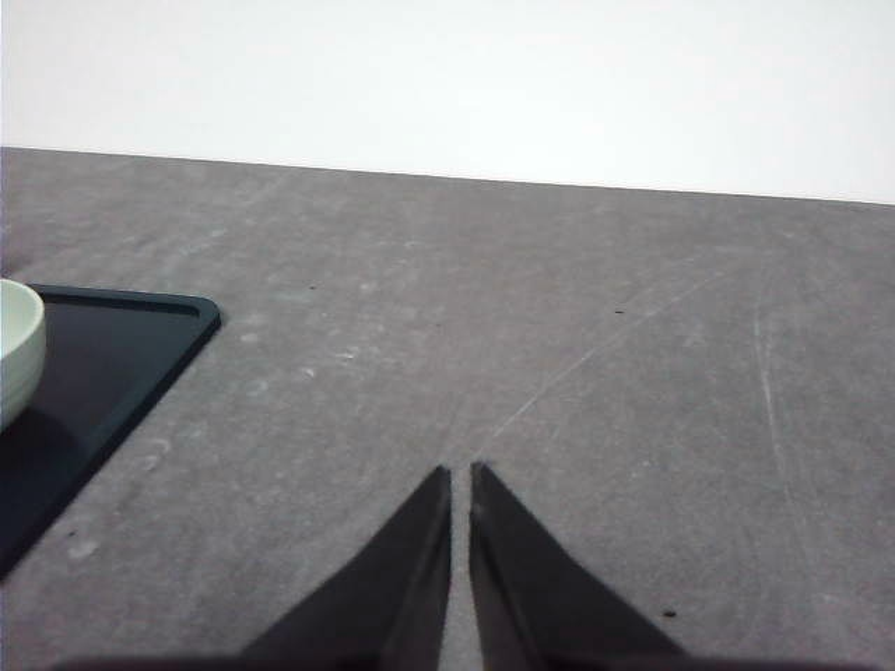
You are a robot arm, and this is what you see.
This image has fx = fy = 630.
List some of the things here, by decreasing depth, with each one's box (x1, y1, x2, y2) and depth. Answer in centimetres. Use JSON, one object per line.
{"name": "black tray", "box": [0, 285, 221, 579], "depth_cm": 37.9}
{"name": "white bowl", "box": [0, 280, 46, 432], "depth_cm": 32.5}

